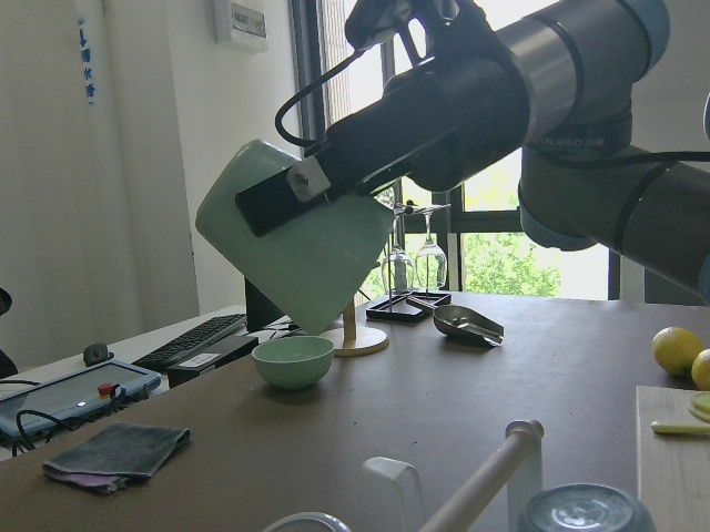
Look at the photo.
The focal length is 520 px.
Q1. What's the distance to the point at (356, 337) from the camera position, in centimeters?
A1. 102.1

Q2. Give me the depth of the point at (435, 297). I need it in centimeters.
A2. 131.9

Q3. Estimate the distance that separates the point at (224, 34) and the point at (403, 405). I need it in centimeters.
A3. 239.6

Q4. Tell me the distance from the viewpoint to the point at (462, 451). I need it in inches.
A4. 23.4

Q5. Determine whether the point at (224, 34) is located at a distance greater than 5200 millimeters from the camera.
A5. No

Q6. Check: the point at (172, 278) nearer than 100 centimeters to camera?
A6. No

